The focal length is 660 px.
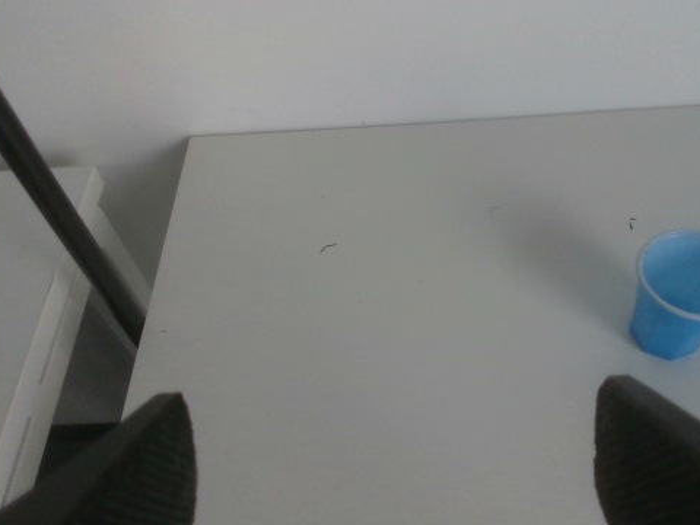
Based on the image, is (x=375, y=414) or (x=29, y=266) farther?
(x=29, y=266)

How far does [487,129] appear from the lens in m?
0.629

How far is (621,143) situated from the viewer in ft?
1.954

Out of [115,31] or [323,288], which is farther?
[115,31]

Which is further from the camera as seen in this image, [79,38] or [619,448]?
[79,38]

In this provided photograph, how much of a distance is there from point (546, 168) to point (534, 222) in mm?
66

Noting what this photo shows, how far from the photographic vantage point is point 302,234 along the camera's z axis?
0.576m

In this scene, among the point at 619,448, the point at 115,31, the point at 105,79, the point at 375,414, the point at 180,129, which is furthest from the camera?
the point at 180,129

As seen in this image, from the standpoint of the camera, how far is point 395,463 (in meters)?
0.442

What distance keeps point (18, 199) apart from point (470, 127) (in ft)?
1.420

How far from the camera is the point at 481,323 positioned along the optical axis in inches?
19.66

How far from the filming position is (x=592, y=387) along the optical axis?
457mm

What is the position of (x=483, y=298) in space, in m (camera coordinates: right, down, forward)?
(0.105, 0.028, 0.512)

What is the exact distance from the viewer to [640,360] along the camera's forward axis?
0.464 meters

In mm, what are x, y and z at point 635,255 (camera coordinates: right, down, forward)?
(228, -5, 519)

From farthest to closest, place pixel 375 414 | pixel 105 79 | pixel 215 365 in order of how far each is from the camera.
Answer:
pixel 105 79 → pixel 215 365 → pixel 375 414

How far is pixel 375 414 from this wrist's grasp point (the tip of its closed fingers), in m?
0.355

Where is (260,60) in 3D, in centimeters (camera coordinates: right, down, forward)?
(-7.9, -18.0, 59.5)

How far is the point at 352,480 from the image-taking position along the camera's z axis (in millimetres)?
438

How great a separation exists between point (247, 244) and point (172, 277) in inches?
2.65

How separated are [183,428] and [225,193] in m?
0.522

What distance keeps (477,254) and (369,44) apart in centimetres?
20.6

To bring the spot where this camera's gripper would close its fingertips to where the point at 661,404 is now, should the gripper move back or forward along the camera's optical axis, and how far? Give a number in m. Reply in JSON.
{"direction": "back", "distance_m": 0.019}

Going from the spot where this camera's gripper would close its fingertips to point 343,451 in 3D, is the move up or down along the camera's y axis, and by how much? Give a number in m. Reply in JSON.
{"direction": "down", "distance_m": 0.100}

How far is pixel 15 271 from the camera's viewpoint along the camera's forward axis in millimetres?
586

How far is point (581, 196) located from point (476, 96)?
0.454ft

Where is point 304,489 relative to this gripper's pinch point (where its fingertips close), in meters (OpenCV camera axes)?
(-0.040, 0.121, 0.321)
